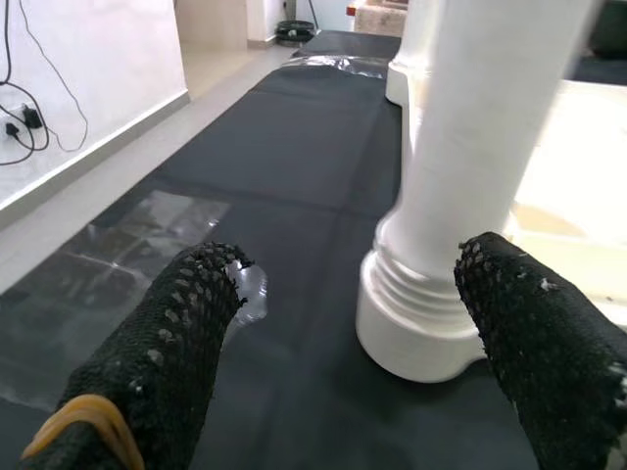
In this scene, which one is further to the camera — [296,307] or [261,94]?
[261,94]

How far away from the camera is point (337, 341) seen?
0.703 feet

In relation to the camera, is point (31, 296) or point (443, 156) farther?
point (31, 296)

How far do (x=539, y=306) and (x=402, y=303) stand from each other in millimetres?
103

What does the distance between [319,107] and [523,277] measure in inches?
19.34

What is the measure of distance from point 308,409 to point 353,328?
0.054m

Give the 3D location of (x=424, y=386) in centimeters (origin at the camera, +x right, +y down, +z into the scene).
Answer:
(5.3, 7.6, 19.0)

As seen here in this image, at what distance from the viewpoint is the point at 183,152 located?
0.417m

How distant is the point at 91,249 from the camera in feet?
0.932

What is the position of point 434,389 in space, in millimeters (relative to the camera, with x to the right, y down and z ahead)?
(58, 77, 189)

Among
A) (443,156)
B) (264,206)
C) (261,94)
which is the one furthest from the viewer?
(261,94)

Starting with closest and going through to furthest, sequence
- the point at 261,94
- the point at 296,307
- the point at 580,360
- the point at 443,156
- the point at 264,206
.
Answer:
the point at 580,360, the point at 443,156, the point at 296,307, the point at 264,206, the point at 261,94

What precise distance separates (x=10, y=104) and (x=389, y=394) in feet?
5.173

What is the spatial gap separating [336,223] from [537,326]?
24.9cm

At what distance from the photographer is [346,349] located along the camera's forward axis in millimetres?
210

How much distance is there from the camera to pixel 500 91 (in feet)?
0.395

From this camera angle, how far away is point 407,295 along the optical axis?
6.64 inches

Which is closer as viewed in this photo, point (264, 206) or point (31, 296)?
point (31, 296)

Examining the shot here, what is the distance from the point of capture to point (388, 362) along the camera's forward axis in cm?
19.3

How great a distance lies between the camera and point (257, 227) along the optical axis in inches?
12.24

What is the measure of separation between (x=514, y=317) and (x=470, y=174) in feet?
0.230

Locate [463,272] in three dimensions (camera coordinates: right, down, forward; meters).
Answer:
(0.038, 0.011, 0.100)

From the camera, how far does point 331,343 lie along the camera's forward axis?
21.4 cm
